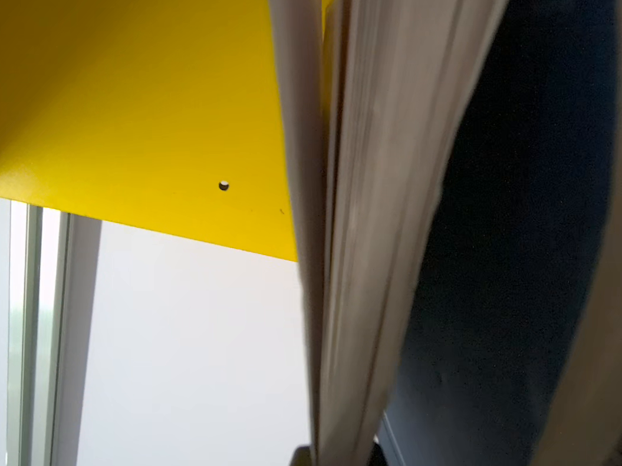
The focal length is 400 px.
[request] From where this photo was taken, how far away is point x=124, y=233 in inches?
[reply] 12.5
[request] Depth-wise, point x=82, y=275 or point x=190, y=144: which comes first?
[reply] point x=190, y=144
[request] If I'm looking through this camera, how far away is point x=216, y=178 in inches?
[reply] 9.5
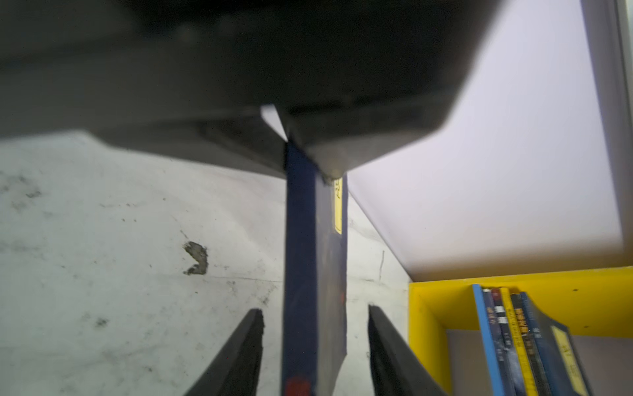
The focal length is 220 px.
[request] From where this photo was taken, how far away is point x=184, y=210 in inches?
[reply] 8.5
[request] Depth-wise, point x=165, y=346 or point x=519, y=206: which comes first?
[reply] point x=165, y=346
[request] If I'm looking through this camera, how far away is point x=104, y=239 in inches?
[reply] 6.7
